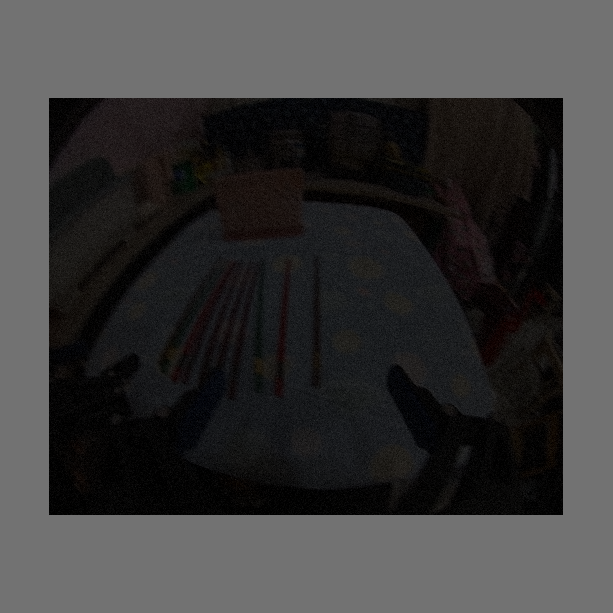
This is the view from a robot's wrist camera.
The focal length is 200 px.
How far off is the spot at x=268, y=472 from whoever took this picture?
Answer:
0.139 metres
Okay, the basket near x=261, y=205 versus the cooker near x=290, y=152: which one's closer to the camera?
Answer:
the basket
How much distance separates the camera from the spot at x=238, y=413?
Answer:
0.178 metres
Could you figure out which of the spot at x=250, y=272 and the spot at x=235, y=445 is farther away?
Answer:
the spot at x=250, y=272
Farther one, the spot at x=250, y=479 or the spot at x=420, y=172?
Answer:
the spot at x=420, y=172
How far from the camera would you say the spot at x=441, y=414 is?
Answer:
0.062 metres
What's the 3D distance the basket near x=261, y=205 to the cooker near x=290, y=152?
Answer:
0.699 metres
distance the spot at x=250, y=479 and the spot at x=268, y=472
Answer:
0.020 metres
